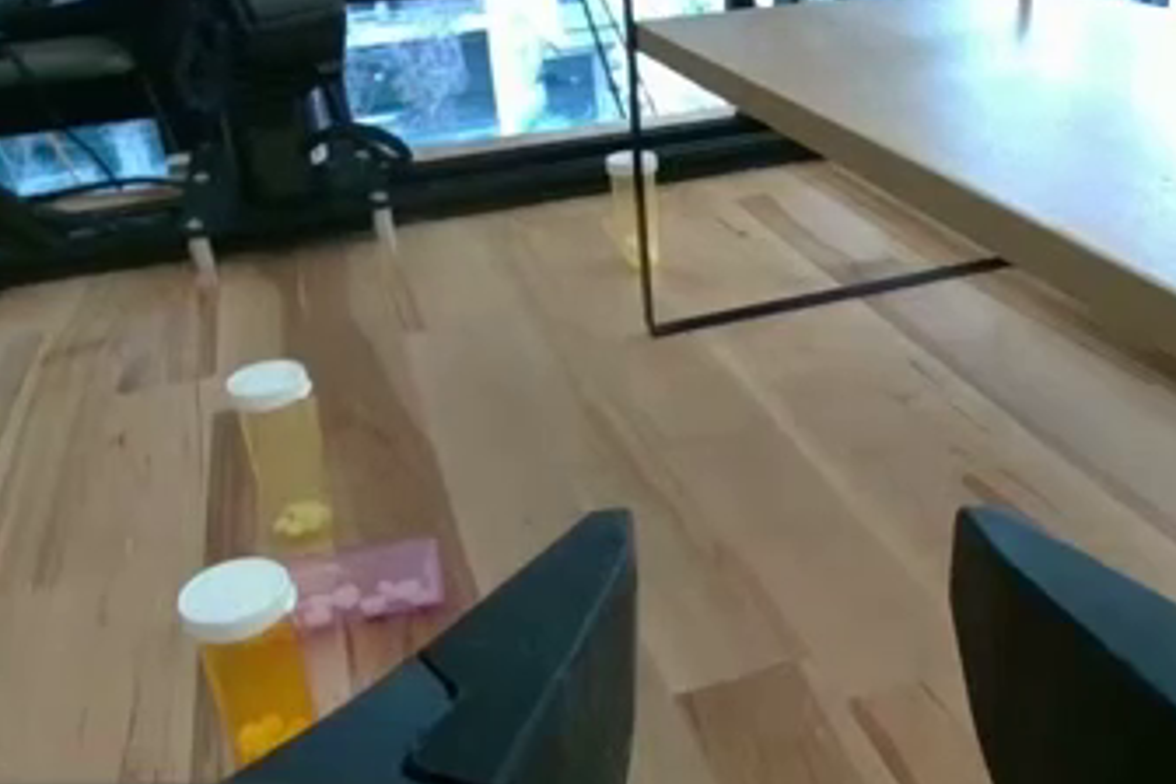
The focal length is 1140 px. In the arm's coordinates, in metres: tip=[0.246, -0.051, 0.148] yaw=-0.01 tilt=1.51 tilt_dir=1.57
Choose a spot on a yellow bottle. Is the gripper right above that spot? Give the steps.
Yellow bottle: at (236, 600)
Where the gripper would land: below the image
Error right in the image ≈ -0.128 m
Error up in the image ≈ 0.134 m
Image right, in the arm's axes = (cos(yaw), sin(yaw)) = (cos(-0.01), sin(-0.01)) = (1.000, -0.010)
Image up, in the arm's axes = (-sin(yaw), cos(yaw)) = (0.010, 1.000)
Move = error right * image right + error up * image up = -0.128 * (1.000, -0.010) + 0.134 * (0.010, 1.000) = (-0.127, 0.135) m
Goal = tip + move = (0.246, -0.051) + (-0.127, 0.135) = (0.119, 0.084) m
Distance to move = sqrt((-0.127)^2 + 0.135^2) = 0.185 m
Lined up (within 0.02 m)? 0.185 >= 0.02, so no
